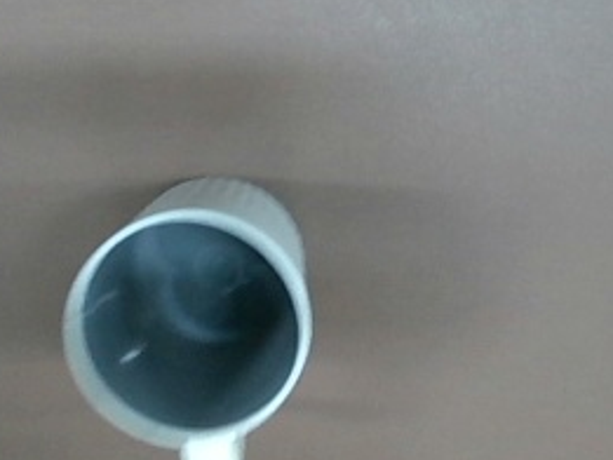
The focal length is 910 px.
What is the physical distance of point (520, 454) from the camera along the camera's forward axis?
0.419 m

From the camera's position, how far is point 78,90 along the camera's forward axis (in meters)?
0.390

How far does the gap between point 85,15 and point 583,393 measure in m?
0.276

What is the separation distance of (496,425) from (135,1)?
0.811 feet

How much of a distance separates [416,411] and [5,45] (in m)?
0.243

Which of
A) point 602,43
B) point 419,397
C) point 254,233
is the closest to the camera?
point 254,233

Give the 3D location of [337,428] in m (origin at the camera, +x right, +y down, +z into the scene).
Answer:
(0.014, 0.091, 0.418)

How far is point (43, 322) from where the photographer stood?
0.411 metres

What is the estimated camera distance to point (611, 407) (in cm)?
41.3

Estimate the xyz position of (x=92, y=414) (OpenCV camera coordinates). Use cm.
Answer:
(-9.8, 8.5, 41.9)

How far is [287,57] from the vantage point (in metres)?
0.385

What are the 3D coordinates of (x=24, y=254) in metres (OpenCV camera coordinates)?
(-0.125, 0.011, 0.405)

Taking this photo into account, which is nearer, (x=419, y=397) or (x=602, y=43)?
(x=602, y=43)

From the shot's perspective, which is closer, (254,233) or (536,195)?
(254,233)

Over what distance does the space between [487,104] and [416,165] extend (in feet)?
0.130

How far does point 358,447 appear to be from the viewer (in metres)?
0.420

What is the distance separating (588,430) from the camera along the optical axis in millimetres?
416

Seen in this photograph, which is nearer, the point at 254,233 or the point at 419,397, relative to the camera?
the point at 254,233

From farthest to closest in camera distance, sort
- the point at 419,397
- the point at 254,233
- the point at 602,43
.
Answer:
1. the point at 419,397
2. the point at 602,43
3. the point at 254,233

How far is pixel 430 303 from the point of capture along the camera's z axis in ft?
1.333

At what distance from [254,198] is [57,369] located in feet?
0.414

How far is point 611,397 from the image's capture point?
413 millimetres

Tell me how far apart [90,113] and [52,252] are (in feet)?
0.212
